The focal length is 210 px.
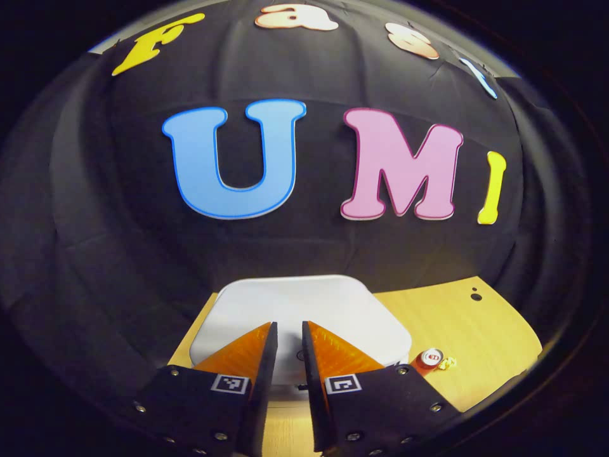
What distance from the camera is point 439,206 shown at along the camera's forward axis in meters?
0.491

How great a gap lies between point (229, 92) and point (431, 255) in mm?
775

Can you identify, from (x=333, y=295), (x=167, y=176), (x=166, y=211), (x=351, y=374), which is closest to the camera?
(x=351, y=374)

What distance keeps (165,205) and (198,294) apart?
36.1cm

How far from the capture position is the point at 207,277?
56.6 cm

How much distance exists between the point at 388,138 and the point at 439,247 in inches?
16.94

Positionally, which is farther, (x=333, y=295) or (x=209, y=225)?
(x=209, y=225)

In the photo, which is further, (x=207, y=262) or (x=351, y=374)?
(x=207, y=262)

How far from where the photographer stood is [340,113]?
0.387m

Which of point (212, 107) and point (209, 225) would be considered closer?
point (212, 107)

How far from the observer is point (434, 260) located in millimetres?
597

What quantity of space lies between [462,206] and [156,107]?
2.991ft

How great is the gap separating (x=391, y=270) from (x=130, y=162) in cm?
85.1

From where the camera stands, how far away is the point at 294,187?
0.458 metres

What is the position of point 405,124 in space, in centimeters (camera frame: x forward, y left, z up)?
(39.3, -25.1, 28.6)

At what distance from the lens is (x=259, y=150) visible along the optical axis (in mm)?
409

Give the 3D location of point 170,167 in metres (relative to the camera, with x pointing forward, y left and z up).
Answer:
(0.390, 0.317, 0.169)

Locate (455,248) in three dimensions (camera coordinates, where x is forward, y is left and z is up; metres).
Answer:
(0.577, -0.543, -0.076)

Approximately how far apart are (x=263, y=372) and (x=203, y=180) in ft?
1.487

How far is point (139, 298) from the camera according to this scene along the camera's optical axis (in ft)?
1.656

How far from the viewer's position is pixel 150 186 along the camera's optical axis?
15.88 inches

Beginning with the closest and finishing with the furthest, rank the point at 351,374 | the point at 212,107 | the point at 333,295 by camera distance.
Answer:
the point at 351,374 → the point at 333,295 → the point at 212,107

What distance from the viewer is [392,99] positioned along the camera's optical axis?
367mm
